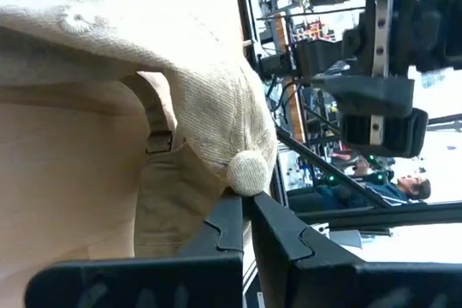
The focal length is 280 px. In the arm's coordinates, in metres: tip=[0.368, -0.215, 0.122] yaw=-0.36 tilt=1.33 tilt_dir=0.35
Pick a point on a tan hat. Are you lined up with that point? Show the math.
Tan hat: at (87, 44)
Where the gripper would land, going straight down: (30, 216)
Error right in the image: about -0.050 m (as if seen from straight overhead; perspective puts the point's pixel right of the landing spot)
Error up in the image: about 0.050 m
Image right, in the arm's axes = (cos(yaw), sin(yaw)) = (cos(-0.36), sin(-0.36)) = (0.936, -0.352)
Image up, in the arm's axes = (-sin(yaw), cos(yaw)) = (0.352, 0.936)
Move = error right * image right + error up * image up = -0.050 * (0.936, -0.352) + 0.050 * (0.352, 0.936) = (-0.029, 0.064) m
New position = tip + move = (0.368, -0.215) + (-0.029, 0.064) = (0.339, -0.151) m
Length of the move = sqrt((-0.029)^2 + 0.064^2) = 0.070 m
Lined up (within 0.02 m)? 0.070 >= 0.02, so no
